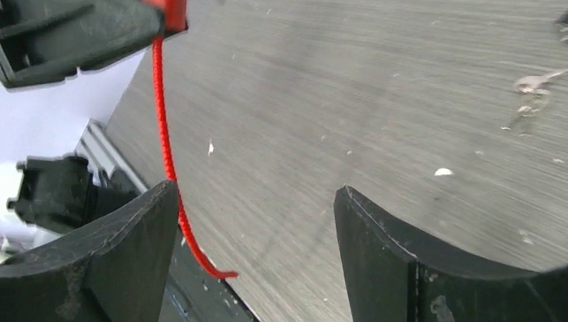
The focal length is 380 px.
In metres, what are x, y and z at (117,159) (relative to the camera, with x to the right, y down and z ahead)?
(-0.278, -0.002, 0.620)

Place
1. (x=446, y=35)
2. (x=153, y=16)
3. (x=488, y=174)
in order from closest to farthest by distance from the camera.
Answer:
(x=153, y=16) < (x=488, y=174) < (x=446, y=35)

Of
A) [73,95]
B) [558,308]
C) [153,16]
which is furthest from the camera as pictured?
[73,95]

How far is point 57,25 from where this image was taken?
182 millimetres

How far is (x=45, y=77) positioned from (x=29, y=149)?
0.640 metres

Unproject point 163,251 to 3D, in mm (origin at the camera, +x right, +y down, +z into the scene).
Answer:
(-41, 30, 127)

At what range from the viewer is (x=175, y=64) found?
0.589 m

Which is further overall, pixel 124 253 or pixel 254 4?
pixel 254 4

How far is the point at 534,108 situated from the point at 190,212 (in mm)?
357

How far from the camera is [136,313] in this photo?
0.328ft

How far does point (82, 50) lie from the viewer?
18.5cm

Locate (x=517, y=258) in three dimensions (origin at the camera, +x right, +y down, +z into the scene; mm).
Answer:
(141, 59, 240)

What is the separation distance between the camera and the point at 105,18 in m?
0.181

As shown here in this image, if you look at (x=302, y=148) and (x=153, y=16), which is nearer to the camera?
(x=153, y=16)

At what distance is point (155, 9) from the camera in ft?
0.595

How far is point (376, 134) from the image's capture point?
0.325 m

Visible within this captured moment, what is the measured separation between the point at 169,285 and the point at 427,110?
1.101 ft

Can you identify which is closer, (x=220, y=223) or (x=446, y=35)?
(x=446, y=35)

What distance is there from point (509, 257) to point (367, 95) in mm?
167

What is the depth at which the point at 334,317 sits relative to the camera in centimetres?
30.3

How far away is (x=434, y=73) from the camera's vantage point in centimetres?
30.7

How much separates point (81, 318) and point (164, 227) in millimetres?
58

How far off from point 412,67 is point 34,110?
68.2 cm
